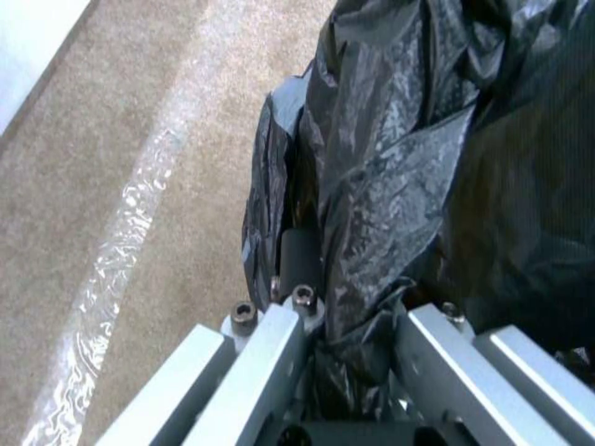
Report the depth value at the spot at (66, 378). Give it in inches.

Approx. 12.2 inches.

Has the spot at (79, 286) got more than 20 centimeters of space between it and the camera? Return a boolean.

True

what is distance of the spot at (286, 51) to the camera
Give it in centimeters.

Approx. 53.3 centimeters.

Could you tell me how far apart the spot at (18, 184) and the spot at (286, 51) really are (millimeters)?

Approx. 407 millimeters.

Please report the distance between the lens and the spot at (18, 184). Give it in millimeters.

Approx. 356 millimeters.

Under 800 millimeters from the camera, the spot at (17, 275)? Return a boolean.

True

